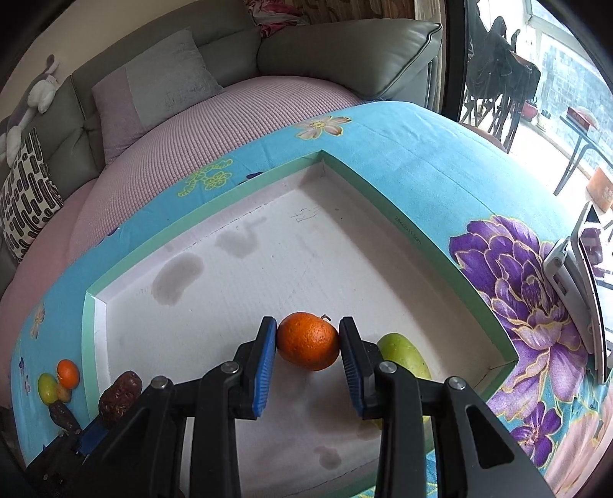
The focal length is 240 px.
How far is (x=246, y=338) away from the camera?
15.1 centimetres

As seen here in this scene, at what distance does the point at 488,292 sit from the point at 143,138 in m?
0.741

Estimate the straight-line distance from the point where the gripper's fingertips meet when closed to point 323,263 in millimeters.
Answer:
57

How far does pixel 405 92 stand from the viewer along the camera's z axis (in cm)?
36.9

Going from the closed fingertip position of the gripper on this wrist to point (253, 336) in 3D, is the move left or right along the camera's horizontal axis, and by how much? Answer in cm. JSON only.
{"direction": "left", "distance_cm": 3.6}

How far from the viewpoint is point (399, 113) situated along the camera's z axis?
285 millimetres

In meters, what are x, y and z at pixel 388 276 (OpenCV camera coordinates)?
(0.058, 0.009, 0.157)

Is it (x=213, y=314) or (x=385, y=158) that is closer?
(x=213, y=314)

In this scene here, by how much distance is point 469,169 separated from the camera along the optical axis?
19.5 centimetres

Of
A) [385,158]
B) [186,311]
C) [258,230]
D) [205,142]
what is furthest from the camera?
[205,142]

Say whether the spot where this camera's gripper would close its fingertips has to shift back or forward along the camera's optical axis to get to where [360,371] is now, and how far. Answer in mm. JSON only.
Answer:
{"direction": "back", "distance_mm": 53}

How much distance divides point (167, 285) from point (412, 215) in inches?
8.81

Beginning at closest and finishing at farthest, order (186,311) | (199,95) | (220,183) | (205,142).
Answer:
(186,311), (220,183), (205,142), (199,95)

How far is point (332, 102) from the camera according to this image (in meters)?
0.364

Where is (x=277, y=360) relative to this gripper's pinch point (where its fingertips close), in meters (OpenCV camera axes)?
(-0.019, 0.025, 0.010)

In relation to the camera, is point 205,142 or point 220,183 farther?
point 205,142

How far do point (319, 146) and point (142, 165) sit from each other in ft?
1.141

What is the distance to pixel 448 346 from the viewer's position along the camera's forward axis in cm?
12.3

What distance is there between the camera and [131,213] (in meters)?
0.302

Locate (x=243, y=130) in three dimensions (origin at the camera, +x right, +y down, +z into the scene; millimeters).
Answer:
(-101, -220, 332)

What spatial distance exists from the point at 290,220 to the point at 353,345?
0.439 ft

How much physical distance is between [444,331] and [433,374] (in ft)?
0.095

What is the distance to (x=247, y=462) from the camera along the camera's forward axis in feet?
0.344

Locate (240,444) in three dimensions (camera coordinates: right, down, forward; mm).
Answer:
(-41, 115, 112)

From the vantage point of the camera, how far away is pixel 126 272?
18.6 centimetres

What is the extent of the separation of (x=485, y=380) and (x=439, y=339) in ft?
0.146

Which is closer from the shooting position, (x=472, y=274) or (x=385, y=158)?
(x=472, y=274)
